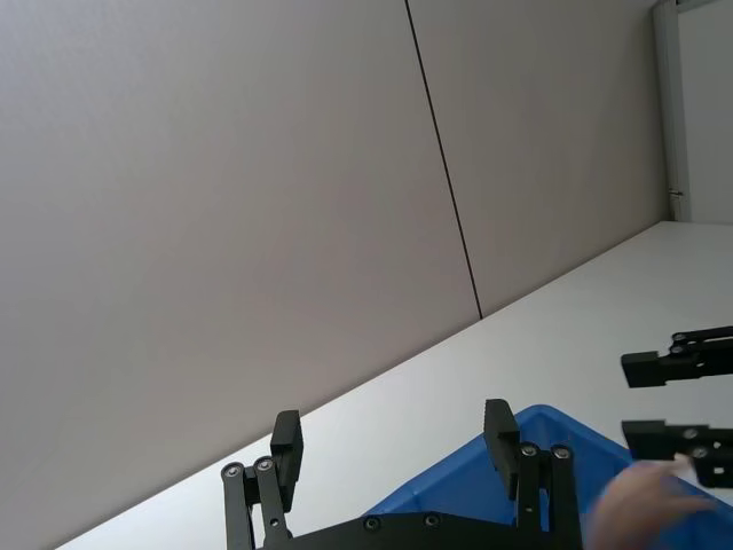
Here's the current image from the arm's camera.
Q: Compared with the point at 64,209, is the point at 250,246 farther from the camera? Yes or no?
A: Yes
Q: Estimate the camera's range to the point at 36,291.
A: Around 39.9 centimetres
Q: what's the gap in depth from the point at 355,361 to the point at 506,248
A: Around 8.6 centimetres
Q: In three-dimensional space, how far apart are the point at 506,248 and the point at 64,209?
A: Around 53.6 centimetres
Q: Identify the one closer to the camera: the point at 349,124 or the point at 542,20.
A: The point at 349,124
Q: Q: distance between the point at 542,20 and the point at 250,246?
A: Around 50.1 centimetres
